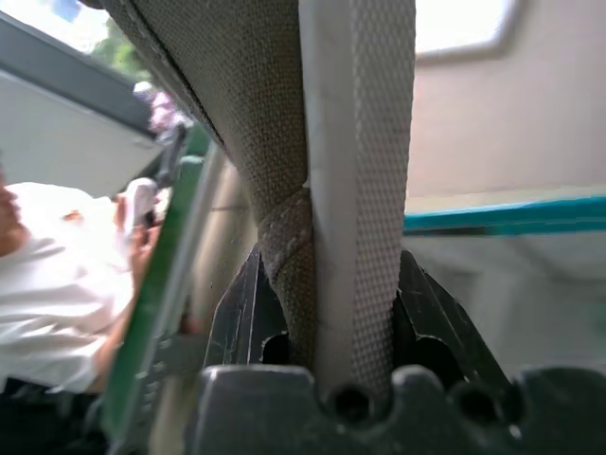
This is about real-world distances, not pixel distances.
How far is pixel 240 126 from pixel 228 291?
3.2cm

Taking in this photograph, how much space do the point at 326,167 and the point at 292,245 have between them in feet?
0.046

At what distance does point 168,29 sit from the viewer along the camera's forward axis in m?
0.080

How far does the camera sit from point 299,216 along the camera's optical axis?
2.46 inches

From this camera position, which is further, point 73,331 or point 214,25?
point 73,331

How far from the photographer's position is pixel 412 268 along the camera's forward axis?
0.077 metres

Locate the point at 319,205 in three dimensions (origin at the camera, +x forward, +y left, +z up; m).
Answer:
(0.061, -0.004, 0.003)

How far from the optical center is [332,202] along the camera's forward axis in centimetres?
6.1

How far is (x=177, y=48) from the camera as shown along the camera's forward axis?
0.080 meters

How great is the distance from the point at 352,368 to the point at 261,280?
0.023 m

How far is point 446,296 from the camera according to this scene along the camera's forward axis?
7.1 centimetres

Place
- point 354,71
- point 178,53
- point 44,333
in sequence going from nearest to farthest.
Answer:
point 354,71, point 178,53, point 44,333

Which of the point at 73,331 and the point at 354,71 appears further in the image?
the point at 73,331

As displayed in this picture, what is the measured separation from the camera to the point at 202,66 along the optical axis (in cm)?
7.6

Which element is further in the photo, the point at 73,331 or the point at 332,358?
the point at 73,331

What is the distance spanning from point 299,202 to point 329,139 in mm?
11

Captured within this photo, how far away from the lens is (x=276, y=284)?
0.064m

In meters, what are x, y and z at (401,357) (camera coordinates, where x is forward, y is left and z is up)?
(0.065, -0.018, -0.023)

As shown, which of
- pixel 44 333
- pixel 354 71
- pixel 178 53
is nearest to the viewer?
pixel 354 71

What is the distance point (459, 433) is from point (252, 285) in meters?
0.041

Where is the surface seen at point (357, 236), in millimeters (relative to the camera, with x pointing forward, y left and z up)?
(61, -10, -2)

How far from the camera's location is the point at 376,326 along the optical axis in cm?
6.5
